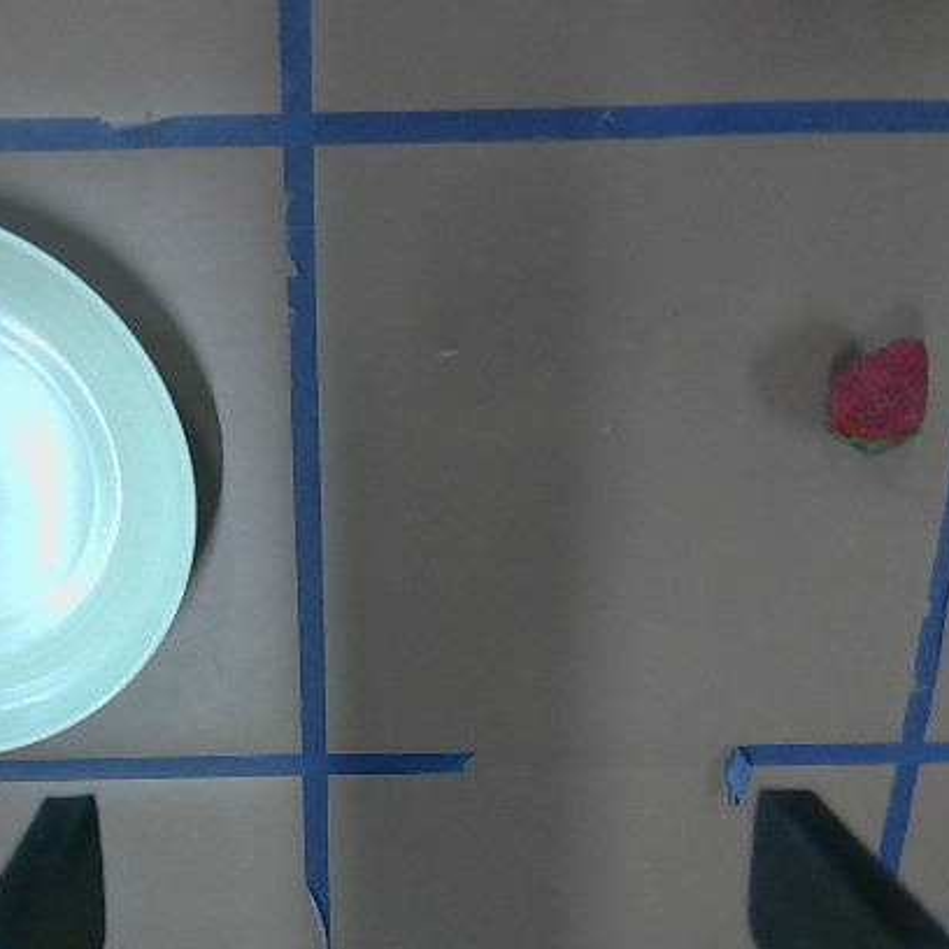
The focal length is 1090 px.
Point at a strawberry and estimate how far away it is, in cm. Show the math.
Location: (878, 396)
Endpoints: (878, 350), (878, 452)
Size in pixels = 452 - 350 = 102 px
Physical size ~ 3.4 cm
Distance = focal length * physical size / size in pixels = 1090 * 3.4 / 102 = 36.3 cm
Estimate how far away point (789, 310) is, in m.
0.373
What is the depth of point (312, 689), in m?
0.424
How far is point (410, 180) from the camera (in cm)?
35.8
